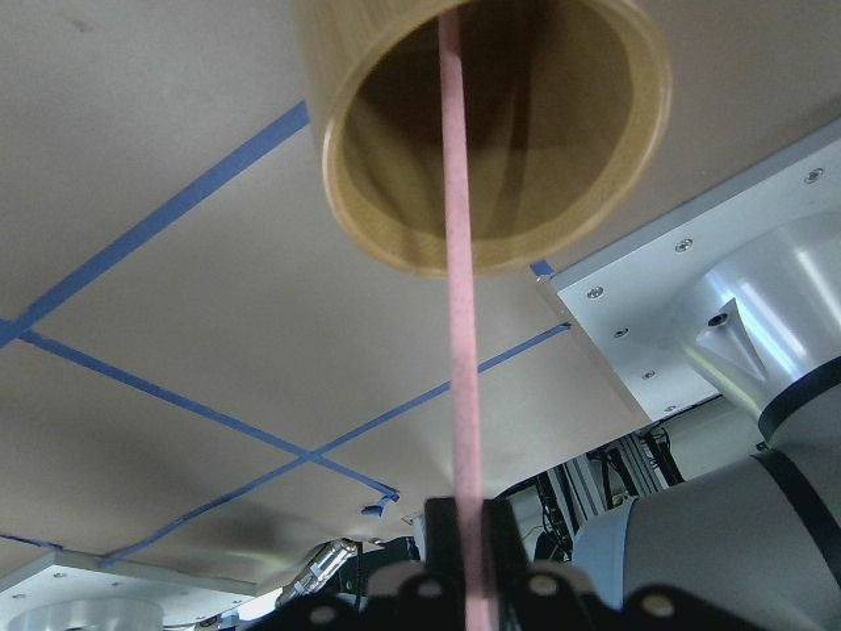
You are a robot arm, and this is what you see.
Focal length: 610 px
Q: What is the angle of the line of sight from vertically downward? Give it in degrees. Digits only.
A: 52
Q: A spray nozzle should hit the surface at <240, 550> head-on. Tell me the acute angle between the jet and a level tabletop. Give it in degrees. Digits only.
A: 90
